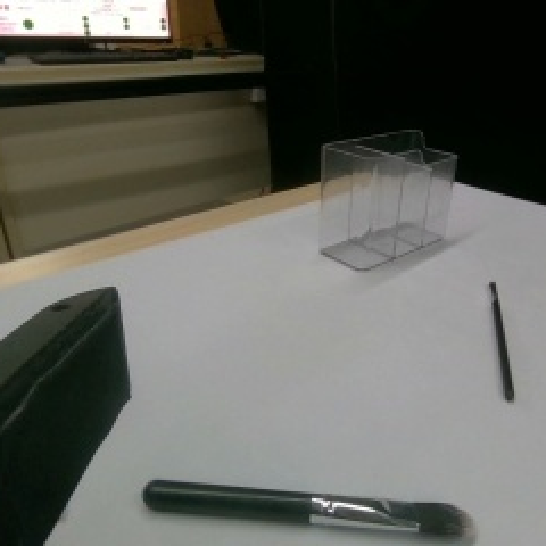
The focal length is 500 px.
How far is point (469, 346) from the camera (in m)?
0.34
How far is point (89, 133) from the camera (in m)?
1.45
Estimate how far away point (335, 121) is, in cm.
129.0
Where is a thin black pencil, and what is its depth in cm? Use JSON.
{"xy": [497, 303], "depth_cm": 38.1}
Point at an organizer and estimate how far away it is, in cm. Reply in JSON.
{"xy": [385, 176], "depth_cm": 40.4}
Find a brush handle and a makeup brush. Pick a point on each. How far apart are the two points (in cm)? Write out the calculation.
Brush handle: pixel (185, 497), depth ≈ 21.4 cm
Makeup brush: pixel (433, 517), depth ≈ 21.1 cm
Difference in the image plane ≈ 10.7 cm
Depth difference = 21.4 - 21.1 = 0.3 cm
Straight-line distance = sqrt(difference in the image plane^2 + depth difference^2) = sqrt(10.7^2 + 0.3^2) = 10.7 cm
